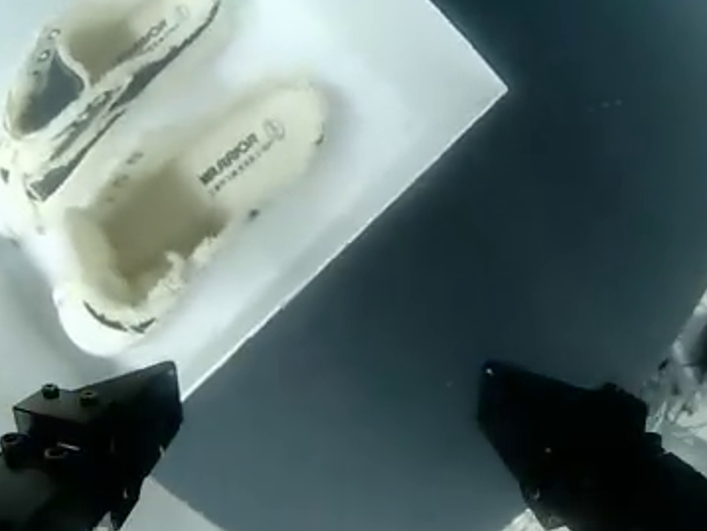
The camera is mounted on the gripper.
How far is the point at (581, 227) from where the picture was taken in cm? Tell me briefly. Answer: The point at (581, 227) appears at a camera distance of 36.2 cm.
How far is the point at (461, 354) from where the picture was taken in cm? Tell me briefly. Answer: The point at (461, 354) appears at a camera distance of 34.9 cm.
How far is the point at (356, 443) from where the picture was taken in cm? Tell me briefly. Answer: The point at (356, 443) appears at a camera distance of 34.0 cm.
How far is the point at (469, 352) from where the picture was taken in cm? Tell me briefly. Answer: The point at (469, 352) appears at a camera distance of 35.0 cm.
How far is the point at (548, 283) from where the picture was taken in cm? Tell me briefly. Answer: The point at (548, 283) appears at a camera distance of 35.7 cm.
